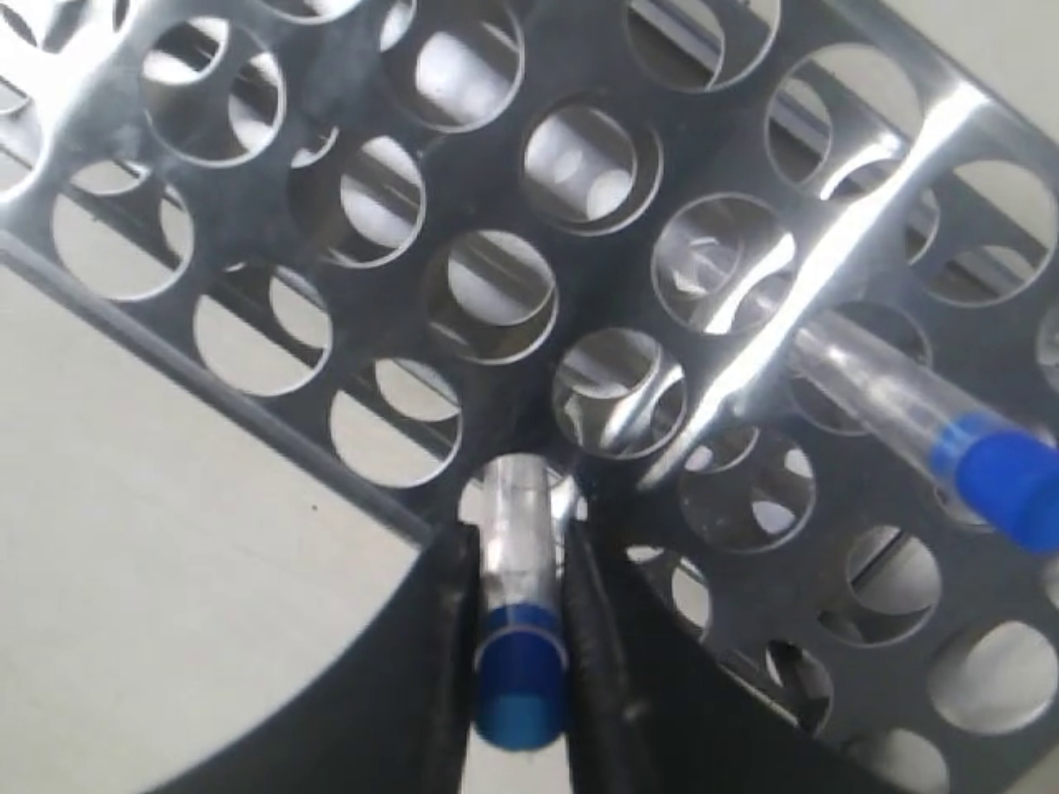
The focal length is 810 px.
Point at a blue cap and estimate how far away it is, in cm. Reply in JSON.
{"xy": [1010, 472], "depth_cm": 9.6}
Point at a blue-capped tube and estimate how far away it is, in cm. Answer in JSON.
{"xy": [520, 715], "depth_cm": 8.8}
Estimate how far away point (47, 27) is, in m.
0.124
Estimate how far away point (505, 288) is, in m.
0.203
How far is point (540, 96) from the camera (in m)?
0.122
